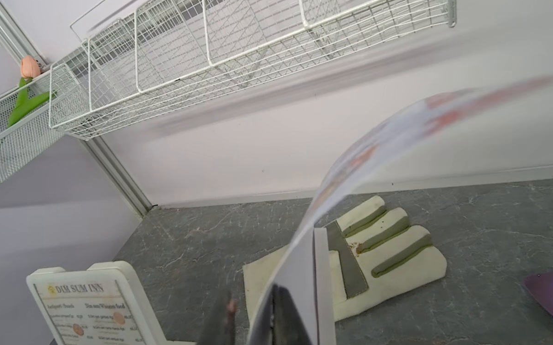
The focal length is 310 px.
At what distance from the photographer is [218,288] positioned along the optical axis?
1.658 feet

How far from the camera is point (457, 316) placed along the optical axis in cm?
35.2

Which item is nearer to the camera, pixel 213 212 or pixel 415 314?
pixel 415 314

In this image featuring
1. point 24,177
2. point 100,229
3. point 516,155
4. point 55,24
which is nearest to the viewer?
point 516,155

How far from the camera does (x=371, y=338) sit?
36.7cm

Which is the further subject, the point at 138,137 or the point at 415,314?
the point at 138,137

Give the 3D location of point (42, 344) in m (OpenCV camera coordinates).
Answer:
(-0.457, 0.308, 0.603)

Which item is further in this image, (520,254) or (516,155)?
(516,155)

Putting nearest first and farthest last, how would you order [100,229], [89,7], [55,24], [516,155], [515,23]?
[515,23]
[516,155]
[89,7]
[55,24]
[100,229]

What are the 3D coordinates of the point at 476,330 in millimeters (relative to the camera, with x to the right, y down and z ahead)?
(191, 139, 338)

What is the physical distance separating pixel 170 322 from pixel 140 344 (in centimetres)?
20.2

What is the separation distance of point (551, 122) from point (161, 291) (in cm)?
61.1

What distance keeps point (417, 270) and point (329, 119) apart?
8.76 inches

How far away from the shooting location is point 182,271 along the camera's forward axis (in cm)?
56.9

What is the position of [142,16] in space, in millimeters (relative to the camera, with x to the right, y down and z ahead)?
(-214, -234, 451)

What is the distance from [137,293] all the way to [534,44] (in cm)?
48.1

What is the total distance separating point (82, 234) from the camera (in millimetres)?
687

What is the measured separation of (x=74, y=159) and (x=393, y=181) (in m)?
0.679

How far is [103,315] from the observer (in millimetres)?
308

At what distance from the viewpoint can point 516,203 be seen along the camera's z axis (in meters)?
0.413

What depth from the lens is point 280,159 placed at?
22.37 inches

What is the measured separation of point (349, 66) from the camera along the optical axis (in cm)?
43.1

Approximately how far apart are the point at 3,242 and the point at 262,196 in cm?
49.9
